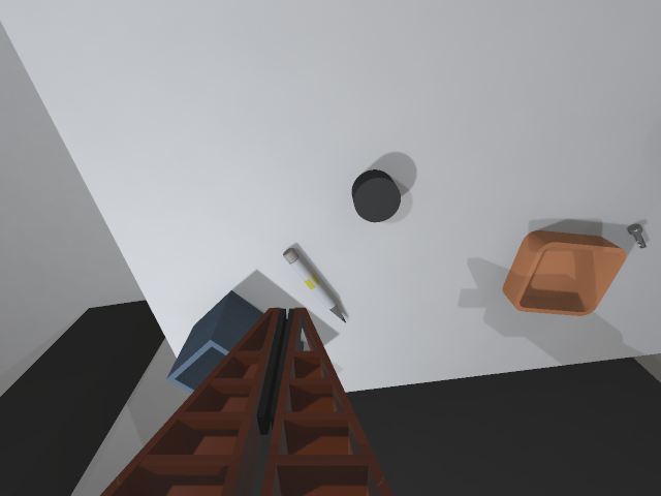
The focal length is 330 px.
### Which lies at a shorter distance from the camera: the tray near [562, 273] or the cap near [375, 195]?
The cap.

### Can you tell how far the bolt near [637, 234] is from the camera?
34.4 centimetres.

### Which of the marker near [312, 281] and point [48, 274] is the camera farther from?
Point [48, 274].

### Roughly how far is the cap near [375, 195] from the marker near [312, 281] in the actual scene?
12.1 centimetres.

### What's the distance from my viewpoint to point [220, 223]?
34.2 centimetres.

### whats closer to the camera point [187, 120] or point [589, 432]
Point [187, 120].

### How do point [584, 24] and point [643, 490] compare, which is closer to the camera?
Point [584, 24].

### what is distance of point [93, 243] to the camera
136.2 centimetres.

